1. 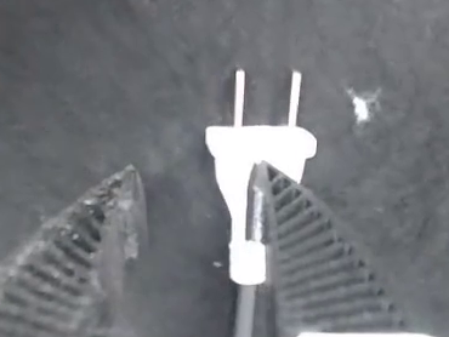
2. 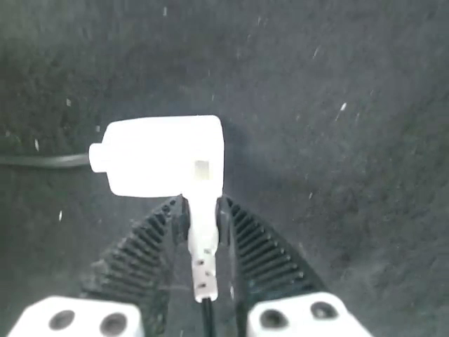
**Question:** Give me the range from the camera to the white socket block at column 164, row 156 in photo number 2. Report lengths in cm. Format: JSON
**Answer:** {"value_cm": 12.8}

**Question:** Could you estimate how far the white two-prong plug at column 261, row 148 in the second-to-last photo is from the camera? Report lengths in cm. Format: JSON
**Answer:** {"value_cm": 13.1}

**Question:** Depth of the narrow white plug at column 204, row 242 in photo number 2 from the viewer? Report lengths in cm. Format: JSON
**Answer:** {"value_cm": 12.2}

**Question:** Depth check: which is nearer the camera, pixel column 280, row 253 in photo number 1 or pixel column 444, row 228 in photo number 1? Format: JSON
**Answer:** {"value": "pixel column 280, row 253 in photo number 1"}

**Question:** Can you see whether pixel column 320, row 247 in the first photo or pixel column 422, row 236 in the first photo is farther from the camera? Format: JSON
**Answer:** {"value": "pixel column 422, row 236 in the first photo"}

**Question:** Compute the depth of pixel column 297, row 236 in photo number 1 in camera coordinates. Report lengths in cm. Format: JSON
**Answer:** {"value_cm": 10.5}

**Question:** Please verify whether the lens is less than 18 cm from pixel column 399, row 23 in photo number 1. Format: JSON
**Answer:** {"value": true}

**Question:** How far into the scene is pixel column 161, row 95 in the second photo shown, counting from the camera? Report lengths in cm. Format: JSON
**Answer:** {"value_cm": 13.0}

